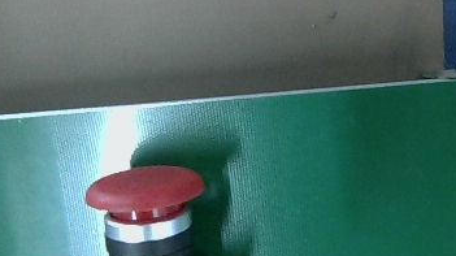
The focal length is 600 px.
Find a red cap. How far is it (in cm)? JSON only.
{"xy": [143, 194], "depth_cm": 19.9}
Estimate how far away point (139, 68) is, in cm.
29.3
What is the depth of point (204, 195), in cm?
22.5
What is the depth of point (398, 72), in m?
0.279
